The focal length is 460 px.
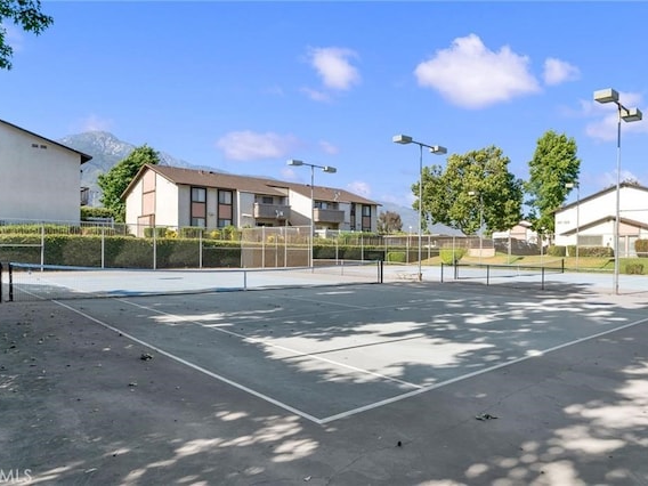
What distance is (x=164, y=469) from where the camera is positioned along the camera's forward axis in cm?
330

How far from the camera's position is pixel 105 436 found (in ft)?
12.7

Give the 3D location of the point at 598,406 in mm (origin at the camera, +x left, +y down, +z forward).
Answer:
(-2859, 1705, 4769)

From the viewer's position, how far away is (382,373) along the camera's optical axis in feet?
19.6

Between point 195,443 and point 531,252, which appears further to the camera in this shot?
point 531,252

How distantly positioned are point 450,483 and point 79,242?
93.0 ft

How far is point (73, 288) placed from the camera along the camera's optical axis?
16693mm

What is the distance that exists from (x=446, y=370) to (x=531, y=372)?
1116 millimetres

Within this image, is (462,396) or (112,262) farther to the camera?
(112,262)

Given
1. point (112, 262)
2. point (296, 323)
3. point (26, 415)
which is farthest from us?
point (112, 262)

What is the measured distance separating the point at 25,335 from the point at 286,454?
6395 mm

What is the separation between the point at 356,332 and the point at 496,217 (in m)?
52.6

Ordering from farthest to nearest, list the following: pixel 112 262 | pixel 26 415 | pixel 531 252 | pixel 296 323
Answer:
1. pixel 531 252
2. pixel 112 262
3. pixel 296 323
4. pixel 26 415

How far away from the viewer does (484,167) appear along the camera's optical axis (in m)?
57.3

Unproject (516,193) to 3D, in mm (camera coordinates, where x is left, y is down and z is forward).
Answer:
(-24330, -6285, 58042)

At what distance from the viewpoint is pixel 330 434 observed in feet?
13.1

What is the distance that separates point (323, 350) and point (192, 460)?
3948mm

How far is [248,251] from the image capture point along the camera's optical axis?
34.3 m

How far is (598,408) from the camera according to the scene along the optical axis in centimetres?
470

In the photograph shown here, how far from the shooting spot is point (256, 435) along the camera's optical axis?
3.92 m

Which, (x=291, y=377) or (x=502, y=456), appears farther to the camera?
(x=291, y=377)

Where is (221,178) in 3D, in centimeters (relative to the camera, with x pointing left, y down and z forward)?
(1145, -724, 5193)

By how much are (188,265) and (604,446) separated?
30.8 metres
